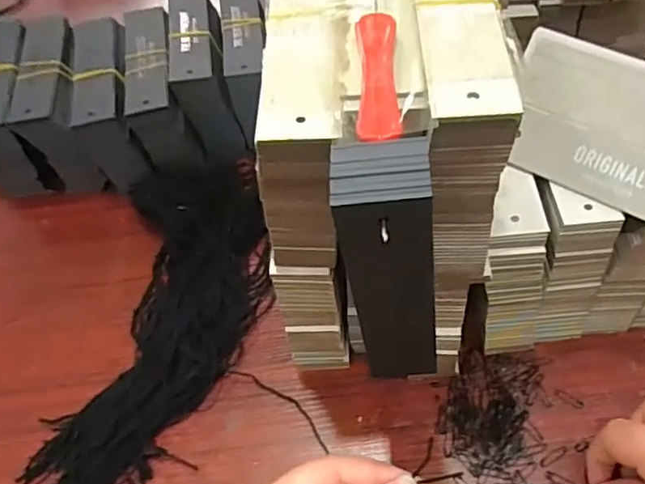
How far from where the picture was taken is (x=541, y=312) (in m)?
0.354

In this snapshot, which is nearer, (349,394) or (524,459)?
(524,459)

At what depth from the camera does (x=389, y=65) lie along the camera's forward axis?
22.9 cm

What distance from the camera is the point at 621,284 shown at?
13.54 inches

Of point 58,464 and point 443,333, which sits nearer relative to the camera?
point 443,333

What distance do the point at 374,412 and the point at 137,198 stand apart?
0.769 feet

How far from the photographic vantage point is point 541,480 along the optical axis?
12.89 inches

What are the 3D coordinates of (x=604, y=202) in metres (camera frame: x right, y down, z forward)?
(0.148, -0.021, 0.307)

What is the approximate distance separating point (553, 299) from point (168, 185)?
28.6 centimetres

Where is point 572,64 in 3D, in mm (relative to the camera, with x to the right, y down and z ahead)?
(144, -101, 343)

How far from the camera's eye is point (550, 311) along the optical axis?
13.97 inches

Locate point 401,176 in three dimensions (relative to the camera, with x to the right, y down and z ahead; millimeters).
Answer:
(25, -20, 191)

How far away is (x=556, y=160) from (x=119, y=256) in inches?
12.26

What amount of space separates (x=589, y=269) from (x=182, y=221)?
0.908ft

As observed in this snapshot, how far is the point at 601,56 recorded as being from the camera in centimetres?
35.1

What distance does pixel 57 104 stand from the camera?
461mm

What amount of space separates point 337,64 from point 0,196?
1.253 ft

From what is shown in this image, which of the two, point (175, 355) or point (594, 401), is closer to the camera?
point (594, 401)

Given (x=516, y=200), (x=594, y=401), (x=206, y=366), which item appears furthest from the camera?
(x=206, y=366)

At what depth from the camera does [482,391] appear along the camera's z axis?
1.198ft

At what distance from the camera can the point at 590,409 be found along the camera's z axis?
0.347 meters

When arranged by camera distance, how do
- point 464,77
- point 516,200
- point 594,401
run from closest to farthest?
point 464,77
point 516,200
point 594,401

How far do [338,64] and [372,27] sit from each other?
2.0cm
